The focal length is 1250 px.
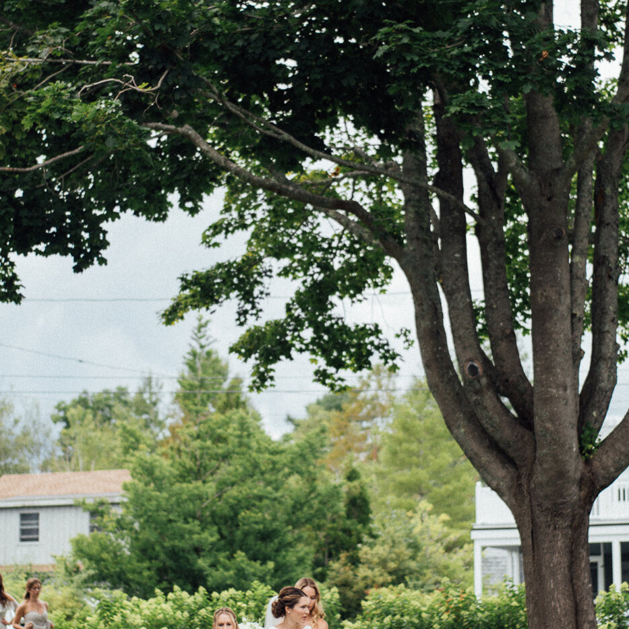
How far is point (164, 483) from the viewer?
31758 millimetres

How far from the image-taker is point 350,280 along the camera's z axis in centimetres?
1928

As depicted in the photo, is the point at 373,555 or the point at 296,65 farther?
the point at 373,555

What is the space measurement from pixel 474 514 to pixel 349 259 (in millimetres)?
37538

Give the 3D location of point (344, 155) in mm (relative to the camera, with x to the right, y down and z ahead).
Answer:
(405, -2164, 17169)

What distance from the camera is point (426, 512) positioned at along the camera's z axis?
135ft

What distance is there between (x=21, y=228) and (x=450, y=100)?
5804mm

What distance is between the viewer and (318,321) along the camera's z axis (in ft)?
62.0

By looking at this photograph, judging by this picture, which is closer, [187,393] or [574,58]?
[574,58]

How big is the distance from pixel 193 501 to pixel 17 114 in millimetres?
19912

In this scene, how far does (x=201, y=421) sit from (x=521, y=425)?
2235 cm

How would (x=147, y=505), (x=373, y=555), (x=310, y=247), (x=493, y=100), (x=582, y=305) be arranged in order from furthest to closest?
(x=373, y=555) → (x=147, y=505) → (x=310, y=247) → (x=582, y=305) → (x=493, y=100)

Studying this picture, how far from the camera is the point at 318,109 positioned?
45.5 feet

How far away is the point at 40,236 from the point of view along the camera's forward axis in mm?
15231

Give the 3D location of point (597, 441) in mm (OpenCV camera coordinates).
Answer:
(3193, 1437, 14045)

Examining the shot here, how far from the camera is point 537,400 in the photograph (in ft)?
43.9

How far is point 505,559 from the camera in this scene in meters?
43.8

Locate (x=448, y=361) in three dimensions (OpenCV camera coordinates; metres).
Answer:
(1.58, 0.56, 14.71)

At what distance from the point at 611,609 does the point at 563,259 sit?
27.2 feet

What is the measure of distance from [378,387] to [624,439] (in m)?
60.0

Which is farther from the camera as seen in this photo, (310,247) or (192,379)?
(192,379)

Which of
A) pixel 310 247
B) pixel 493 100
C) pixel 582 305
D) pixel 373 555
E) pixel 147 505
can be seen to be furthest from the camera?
pixel 373 555

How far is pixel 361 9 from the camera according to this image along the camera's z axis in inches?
502
